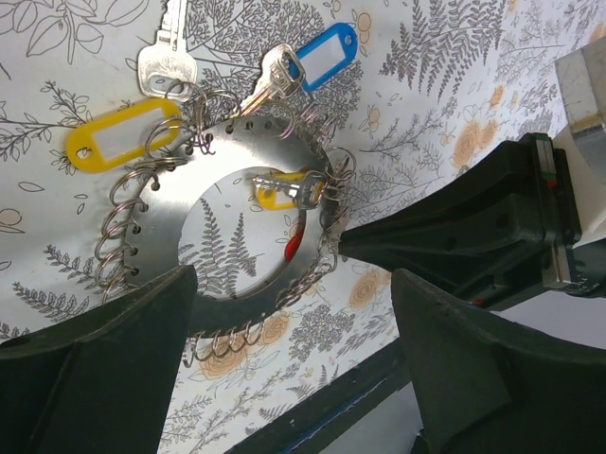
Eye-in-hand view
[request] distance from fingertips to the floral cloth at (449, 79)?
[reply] roughly 9in
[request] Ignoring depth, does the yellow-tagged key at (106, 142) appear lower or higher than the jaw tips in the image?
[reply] higher
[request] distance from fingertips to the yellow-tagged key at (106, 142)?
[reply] roughly 4in
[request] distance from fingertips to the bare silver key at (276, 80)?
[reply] roughly 4in
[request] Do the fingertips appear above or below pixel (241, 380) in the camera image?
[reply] above
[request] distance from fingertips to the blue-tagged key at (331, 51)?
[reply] roughly 5in
